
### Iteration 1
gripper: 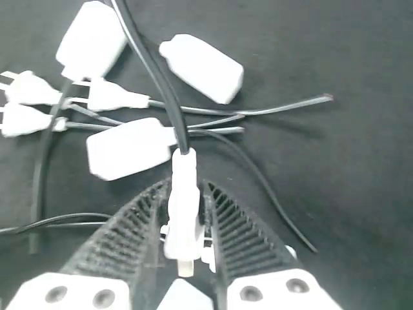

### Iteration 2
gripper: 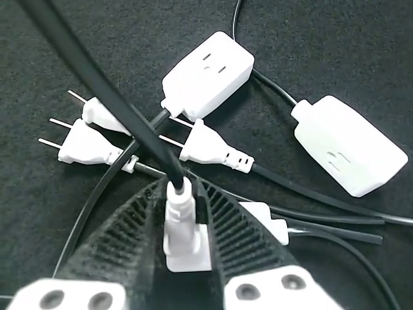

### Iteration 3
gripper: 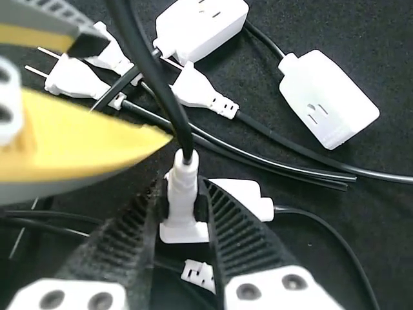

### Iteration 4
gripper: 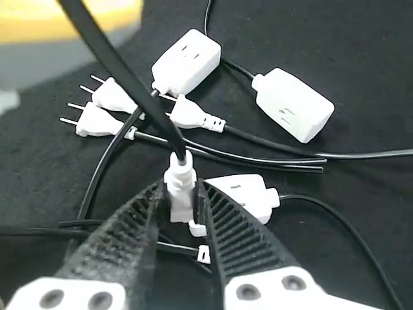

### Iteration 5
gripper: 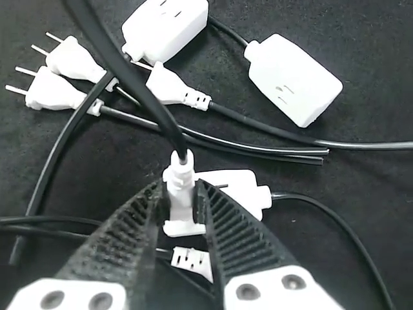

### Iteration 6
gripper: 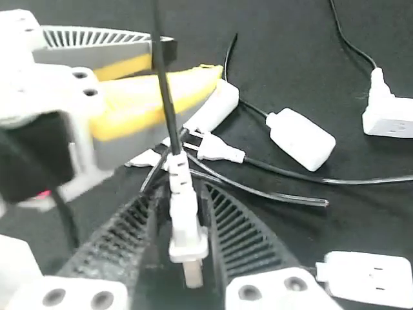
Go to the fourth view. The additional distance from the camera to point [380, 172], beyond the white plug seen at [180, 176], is 7 cm.
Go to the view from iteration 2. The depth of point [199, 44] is 19 cm.
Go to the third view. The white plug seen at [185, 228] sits 13 cm from the camera.
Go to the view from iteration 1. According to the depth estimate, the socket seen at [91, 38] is 21 cm from the camera.
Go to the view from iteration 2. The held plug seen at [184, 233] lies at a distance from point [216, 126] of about 7 cm.
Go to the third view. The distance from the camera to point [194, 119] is 17 cm.
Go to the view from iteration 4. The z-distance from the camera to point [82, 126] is 20 cm.
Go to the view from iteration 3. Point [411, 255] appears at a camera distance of 16 cm.
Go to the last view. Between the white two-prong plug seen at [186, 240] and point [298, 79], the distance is 21 cm.
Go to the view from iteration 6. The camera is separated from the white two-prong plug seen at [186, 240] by 12 cm.
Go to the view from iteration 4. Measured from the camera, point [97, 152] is 21 cm away.
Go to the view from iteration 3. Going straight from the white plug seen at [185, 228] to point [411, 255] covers 13 cm.
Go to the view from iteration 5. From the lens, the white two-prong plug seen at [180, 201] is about 13 cm away.
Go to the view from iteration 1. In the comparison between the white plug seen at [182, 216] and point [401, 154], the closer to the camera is the white plug seen at [182, 216].
